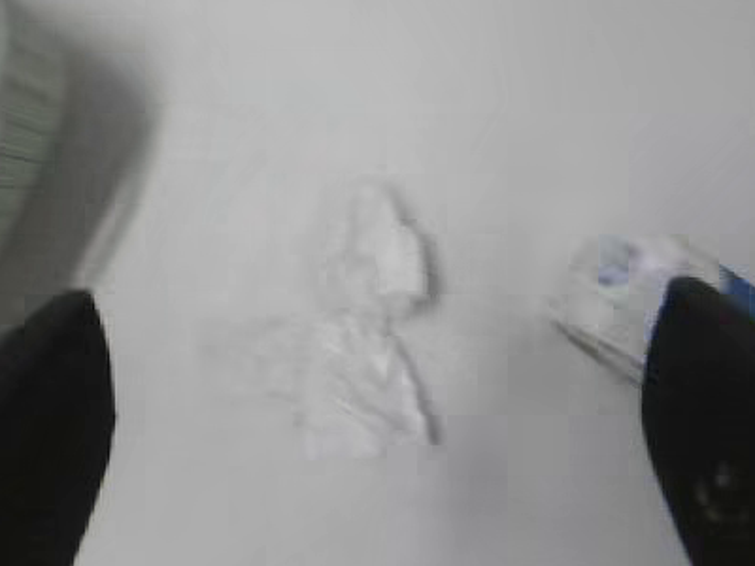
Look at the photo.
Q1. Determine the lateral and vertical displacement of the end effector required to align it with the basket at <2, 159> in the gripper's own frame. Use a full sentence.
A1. In gripper coordinates, pointing the fingers straight at the basket at <2, 159> calls for a shift of 12.9 centimeters to the left and 5.8 centimeters down.

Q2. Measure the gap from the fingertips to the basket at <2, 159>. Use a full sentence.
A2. From the end effector fingertips to the basket at <2, 159> it is 24.7 centimeters.

